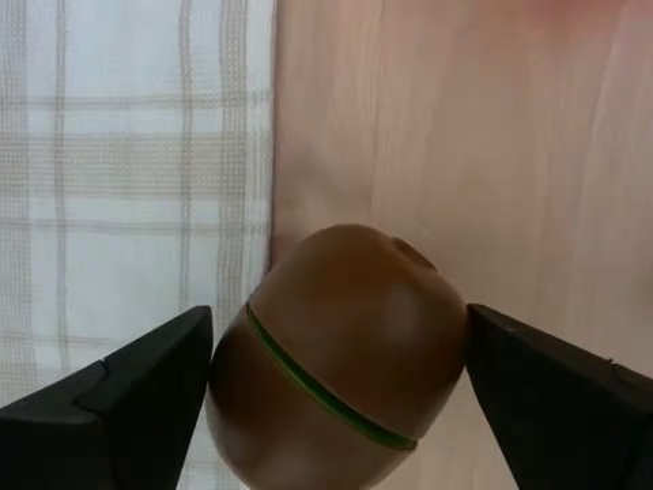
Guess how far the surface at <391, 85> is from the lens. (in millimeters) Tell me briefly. In camera coordinates, the surface at <391, 85> has a depth of 116 millimeters.
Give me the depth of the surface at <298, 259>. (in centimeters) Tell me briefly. The range from the camera to the surface at <298, 259> is 9.5 centimeters.
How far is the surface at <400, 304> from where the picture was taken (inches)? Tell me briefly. Along the camera's viewing axis, the surface at <400, 304> is 3.4 inches out.
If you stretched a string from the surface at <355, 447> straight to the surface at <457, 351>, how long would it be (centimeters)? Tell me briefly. Measured point to point, the surface at <355, 447> and the surface at <457, 351> are 2.8 centimeters apart.
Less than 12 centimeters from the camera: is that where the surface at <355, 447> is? yes
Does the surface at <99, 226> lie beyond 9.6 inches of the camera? no
